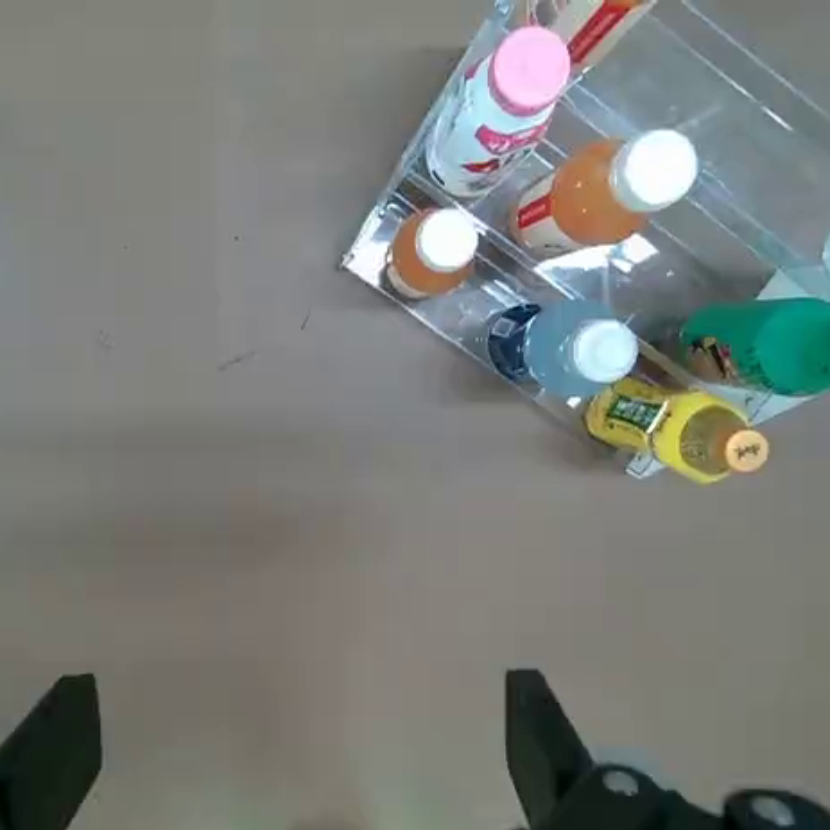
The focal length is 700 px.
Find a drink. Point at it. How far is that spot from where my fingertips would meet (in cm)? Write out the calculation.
Where the fingertips would meet: at (308, 676), depth ≈ 15.6 cm
Drink: at (597, 201), depth ≈ 39.1 cm
Forward = object depth - fingertip depth = 39.1 - 15.6 = 23.5 cm
Right of the fingertips ≈ 15.1 cm
Down from the fingertips ≈ -18.6 cm
Total distance = sqrt(forward^2 + right^2 + down^2) = sqrt(23.5^2 + 15.1^2 + (-18.6)^2) = 33.6 cm
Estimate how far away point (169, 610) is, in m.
0.697
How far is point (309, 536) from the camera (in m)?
0.686
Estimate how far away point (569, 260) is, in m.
0.585
